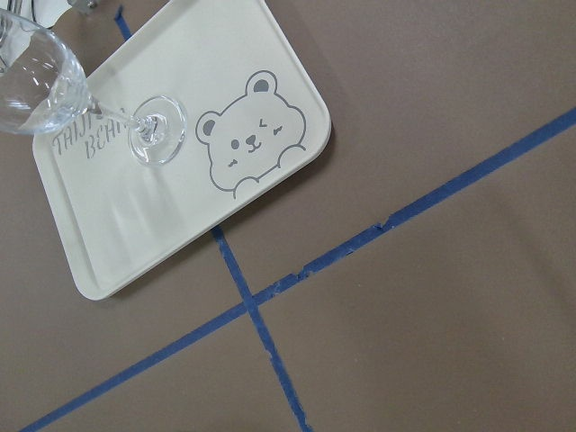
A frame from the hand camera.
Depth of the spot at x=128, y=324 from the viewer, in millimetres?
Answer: 409 millimetres
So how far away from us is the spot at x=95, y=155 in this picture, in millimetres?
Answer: 446 millimetres
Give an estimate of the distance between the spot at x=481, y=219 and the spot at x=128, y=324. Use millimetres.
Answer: 332 millimetres
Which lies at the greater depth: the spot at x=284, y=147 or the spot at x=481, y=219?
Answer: the spot at x=284, y=147
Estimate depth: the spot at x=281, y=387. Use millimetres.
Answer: 338 millimetres
